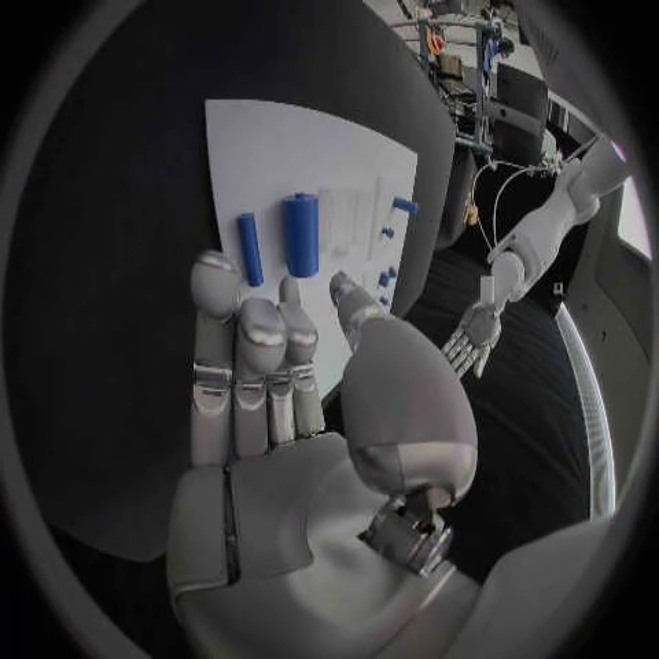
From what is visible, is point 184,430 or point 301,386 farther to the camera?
point 184,430

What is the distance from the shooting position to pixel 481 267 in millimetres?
2132

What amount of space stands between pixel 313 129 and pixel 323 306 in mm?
171

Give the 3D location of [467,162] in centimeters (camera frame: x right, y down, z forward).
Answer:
(100.3, -93.1, 85.5)

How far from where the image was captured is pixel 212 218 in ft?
0.39

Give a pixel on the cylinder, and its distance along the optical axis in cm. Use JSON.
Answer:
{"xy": [301, 234], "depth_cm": 14.4}

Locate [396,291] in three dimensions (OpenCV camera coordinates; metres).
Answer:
(0.196, -0.080, 0.474)

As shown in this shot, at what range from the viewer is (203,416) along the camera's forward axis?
7.1 cm

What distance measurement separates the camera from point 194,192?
101 millimetres

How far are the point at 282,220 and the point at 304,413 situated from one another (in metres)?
0.14

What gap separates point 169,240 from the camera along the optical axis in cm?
10.1

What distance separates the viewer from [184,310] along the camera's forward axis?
0.424 feet

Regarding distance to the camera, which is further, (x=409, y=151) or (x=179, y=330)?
(x=409, y=151)

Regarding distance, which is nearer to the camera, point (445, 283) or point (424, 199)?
point (424, 199)

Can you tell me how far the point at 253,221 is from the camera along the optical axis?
0.12 metres

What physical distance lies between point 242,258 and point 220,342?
0.300 ft

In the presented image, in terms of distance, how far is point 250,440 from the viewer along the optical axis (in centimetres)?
8.4

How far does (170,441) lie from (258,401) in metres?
0.17
